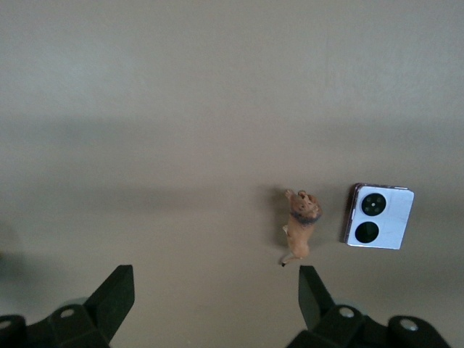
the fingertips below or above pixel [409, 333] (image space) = above
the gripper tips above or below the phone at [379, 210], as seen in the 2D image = below
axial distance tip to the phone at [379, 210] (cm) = 19.6
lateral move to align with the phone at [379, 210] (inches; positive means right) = 7.7
